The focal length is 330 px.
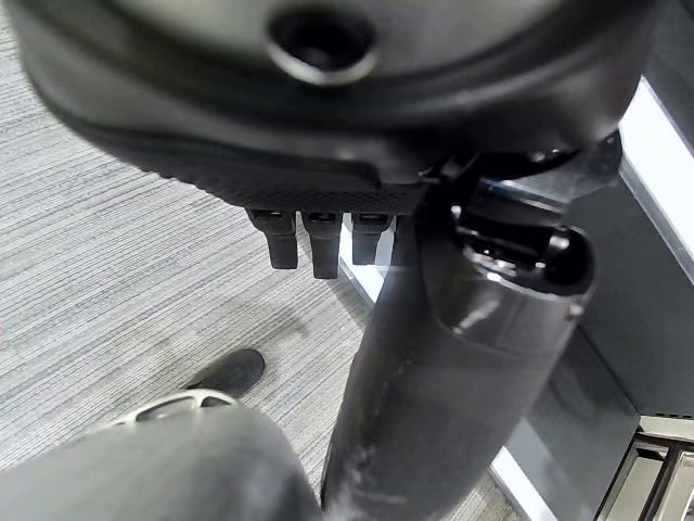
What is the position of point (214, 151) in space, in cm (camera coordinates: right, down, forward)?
(-2.6, -2.1, 5.8)

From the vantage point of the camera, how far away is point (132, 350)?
0.52m

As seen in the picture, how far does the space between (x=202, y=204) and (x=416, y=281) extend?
2.082ft

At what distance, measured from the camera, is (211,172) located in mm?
64

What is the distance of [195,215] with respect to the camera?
59.9 centimetres

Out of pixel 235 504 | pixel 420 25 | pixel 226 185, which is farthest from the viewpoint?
pixel 235 504

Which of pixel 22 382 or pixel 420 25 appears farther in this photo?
pixel 22 382

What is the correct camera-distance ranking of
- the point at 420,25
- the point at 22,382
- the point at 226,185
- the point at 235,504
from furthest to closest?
the point at 22,382 > the point at 235,504 > the point at 226,185 > the point at 420,25

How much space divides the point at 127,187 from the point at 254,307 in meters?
0.30

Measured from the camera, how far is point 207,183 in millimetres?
70

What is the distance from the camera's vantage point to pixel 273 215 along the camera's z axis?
108 millimetres

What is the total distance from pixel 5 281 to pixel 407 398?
2.189 ft

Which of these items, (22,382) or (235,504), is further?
(22,382)

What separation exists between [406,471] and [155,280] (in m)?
0.58

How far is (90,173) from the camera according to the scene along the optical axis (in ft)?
1.81

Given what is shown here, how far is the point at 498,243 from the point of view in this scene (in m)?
0.07

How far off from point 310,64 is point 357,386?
0.08 m

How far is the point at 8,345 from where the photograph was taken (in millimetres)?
467

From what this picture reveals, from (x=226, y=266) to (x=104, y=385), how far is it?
0.25 m

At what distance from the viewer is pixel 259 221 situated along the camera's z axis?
0.11 metres

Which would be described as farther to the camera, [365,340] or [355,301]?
[355,301]

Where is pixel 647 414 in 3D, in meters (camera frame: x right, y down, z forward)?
(0.611, 0.303, 0.697)

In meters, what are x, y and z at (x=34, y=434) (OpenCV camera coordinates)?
(-0.475, 0.234, 0.465)
